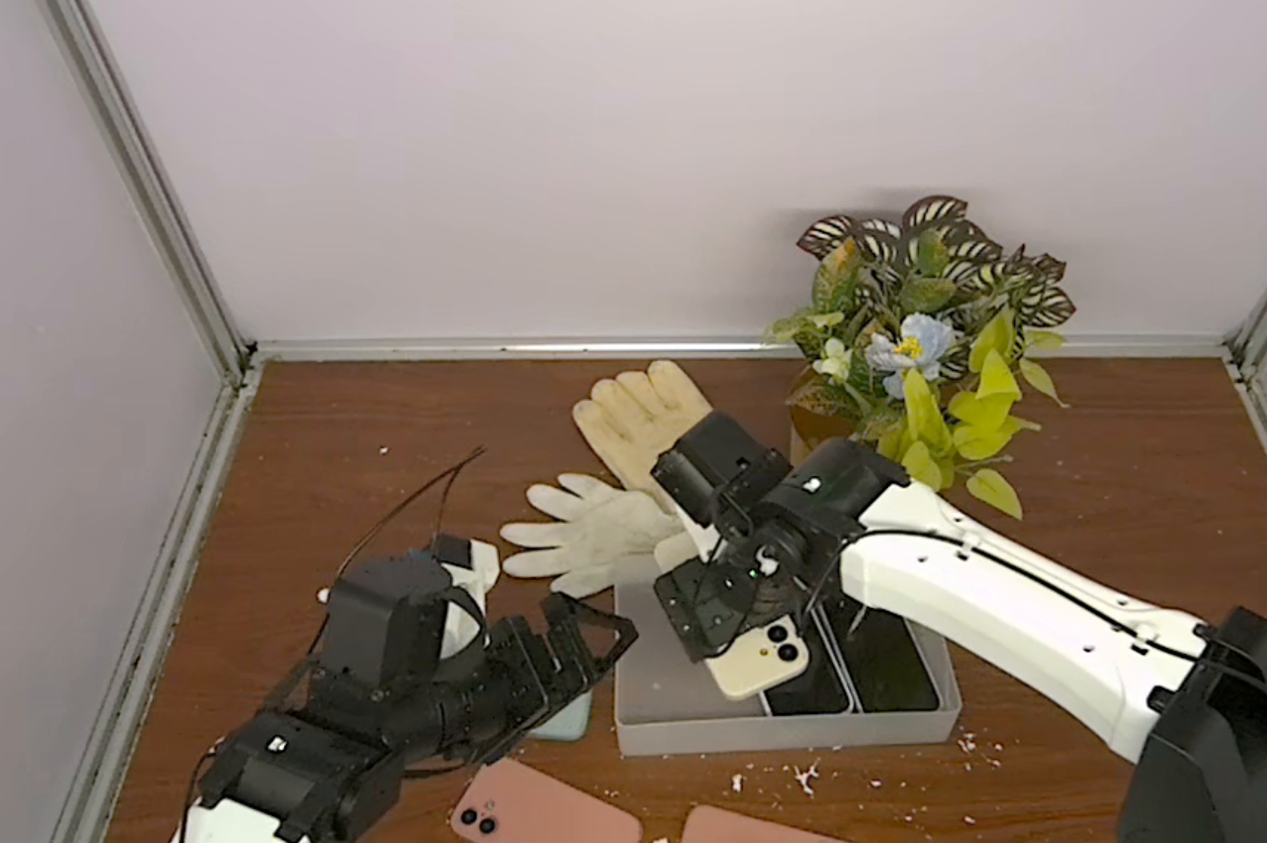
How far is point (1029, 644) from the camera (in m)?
0.532
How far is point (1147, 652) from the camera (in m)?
0.508
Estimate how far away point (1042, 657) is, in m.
0.529
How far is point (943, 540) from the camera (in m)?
0.568
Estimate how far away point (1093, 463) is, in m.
1.134
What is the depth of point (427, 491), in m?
0.618
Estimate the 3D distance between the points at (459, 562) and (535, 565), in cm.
31.7
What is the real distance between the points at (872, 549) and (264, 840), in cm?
33.8
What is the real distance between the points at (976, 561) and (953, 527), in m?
0.026
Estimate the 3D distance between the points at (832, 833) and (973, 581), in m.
0.415
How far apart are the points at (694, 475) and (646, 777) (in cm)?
35.9
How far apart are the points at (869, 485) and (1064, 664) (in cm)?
14.7
